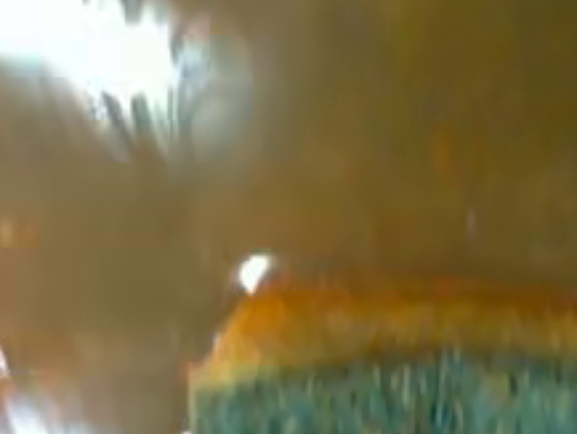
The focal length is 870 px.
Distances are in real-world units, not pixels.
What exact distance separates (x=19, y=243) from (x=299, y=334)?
3.3 centimetres

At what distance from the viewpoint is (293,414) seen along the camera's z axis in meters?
0.082

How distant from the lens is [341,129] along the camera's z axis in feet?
0.299

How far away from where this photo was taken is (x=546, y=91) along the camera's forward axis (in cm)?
8.6

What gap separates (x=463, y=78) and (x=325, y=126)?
0.015m

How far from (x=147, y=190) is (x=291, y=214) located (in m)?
0.015

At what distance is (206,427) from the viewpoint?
0.084 m

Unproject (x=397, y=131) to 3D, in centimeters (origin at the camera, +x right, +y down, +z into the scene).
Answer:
(1.1, -0.9, 9.0)

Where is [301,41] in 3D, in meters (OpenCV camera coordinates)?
(0.002, -0.018, 0.090)

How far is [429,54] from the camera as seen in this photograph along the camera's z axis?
8.8cm

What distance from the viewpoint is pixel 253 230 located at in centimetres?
9.5

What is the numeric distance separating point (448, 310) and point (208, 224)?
1.06 inches

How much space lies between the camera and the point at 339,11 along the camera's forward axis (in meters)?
0.089

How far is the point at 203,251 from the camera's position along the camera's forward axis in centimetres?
9.7

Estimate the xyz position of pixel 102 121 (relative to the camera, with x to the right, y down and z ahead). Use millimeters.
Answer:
(-18, -10, 96)

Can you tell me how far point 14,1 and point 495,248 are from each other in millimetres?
54

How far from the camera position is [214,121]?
0.094 m

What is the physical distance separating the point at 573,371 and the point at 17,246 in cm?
6.0
